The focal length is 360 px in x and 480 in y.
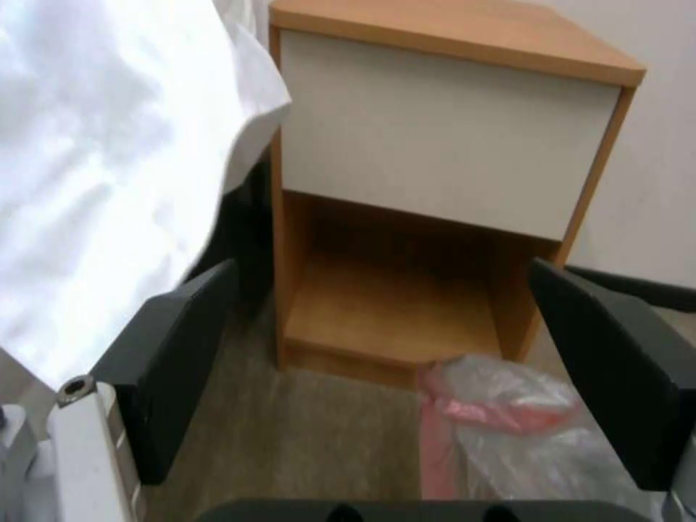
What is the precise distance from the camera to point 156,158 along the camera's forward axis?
12.5cm

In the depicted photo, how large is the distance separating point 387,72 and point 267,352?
0.433m

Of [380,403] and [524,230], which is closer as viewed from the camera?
[524,230]

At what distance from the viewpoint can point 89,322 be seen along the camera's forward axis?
0.345ft

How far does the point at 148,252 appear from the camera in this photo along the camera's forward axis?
0.392 ft

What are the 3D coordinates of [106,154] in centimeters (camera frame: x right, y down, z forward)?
(-8.0, -2.6, 11.5)

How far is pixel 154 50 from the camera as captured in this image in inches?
5.14

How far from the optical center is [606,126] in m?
0.380

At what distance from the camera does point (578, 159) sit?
0.402 meters

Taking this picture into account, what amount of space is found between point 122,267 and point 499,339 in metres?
0.623

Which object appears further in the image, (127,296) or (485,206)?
(485,206)

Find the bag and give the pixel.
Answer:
(508, 420)

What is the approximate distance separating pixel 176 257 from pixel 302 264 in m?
0.552

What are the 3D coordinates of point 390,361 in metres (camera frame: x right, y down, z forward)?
(0.068, 0.125, 0.592)

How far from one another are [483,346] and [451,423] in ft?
1.208

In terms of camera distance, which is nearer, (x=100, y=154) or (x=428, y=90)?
(x=100, y=154)

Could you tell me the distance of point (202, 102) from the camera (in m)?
0.131

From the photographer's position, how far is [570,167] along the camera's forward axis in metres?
0.406
